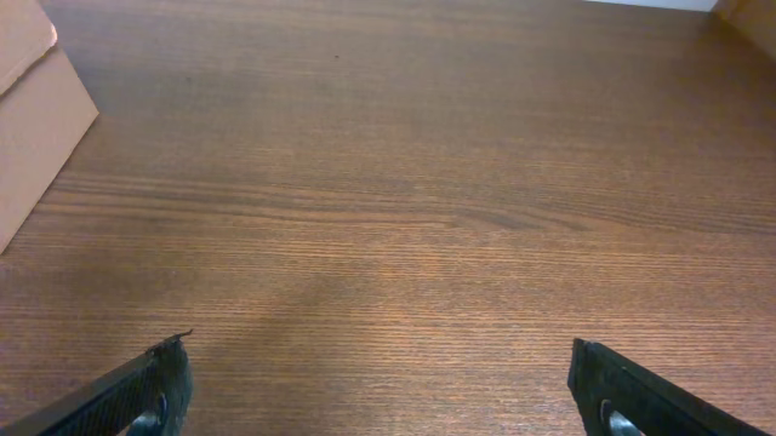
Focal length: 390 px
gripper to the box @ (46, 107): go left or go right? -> left
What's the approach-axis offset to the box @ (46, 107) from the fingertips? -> ~18.3 centimeters
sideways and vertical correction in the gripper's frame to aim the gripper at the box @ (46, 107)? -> 21.8 centimeters left, then 3.1 centimeters up
